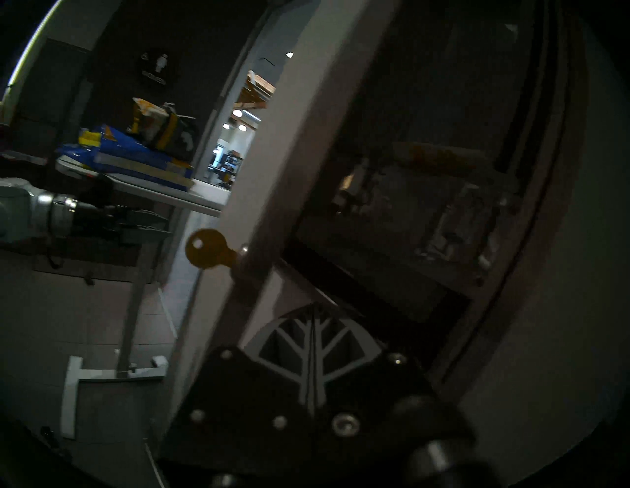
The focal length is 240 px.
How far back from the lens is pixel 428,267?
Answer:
22.7 cm
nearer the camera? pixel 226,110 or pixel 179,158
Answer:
Pixel 179,158
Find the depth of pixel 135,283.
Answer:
87.0 cm
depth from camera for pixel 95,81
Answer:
112.0 cm
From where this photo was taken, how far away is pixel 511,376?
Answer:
18.4 cm
